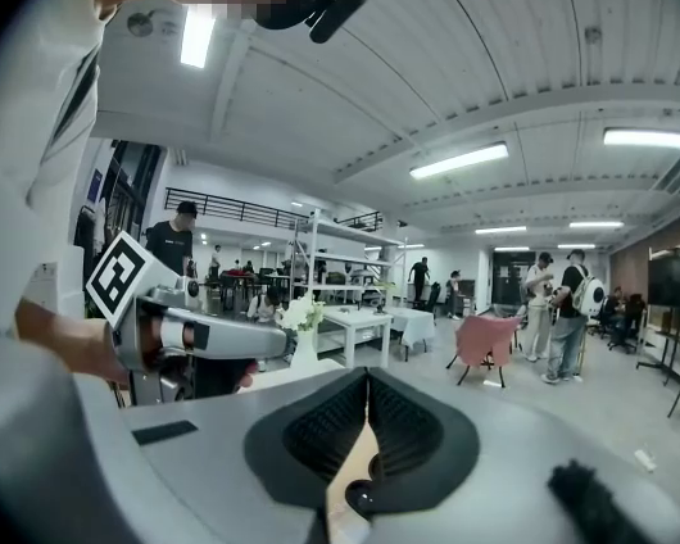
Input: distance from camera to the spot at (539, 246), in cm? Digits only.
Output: 356.8
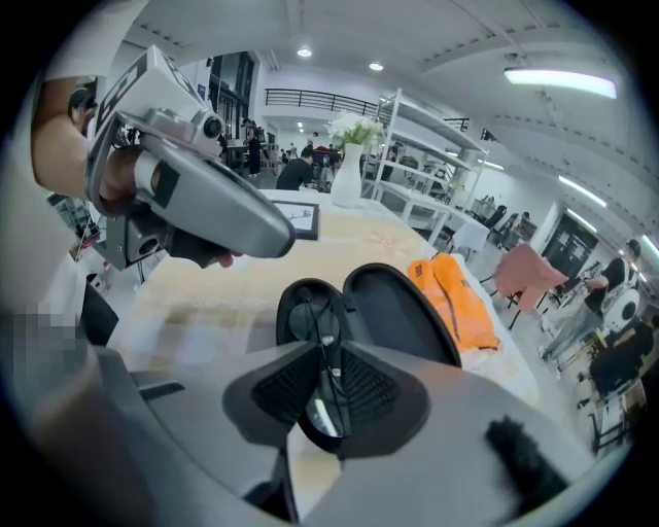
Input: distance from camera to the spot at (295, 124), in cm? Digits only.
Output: 457.7
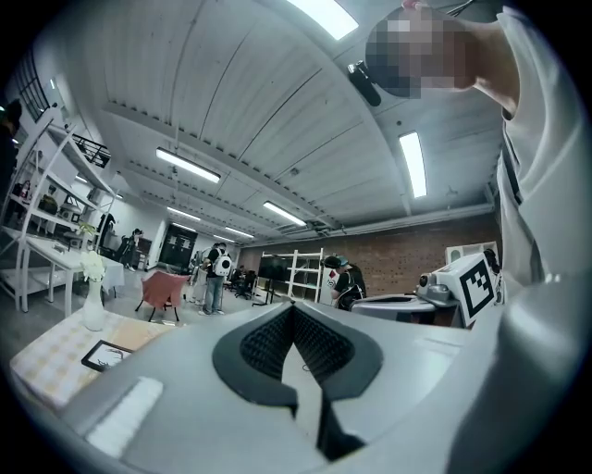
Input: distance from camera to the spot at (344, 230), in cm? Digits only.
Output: 358.4
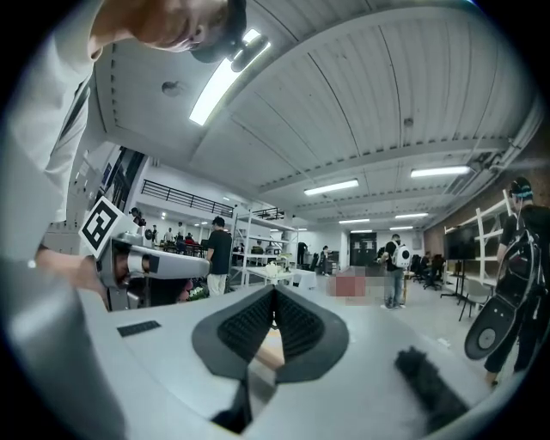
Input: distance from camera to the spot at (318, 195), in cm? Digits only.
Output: 392.8
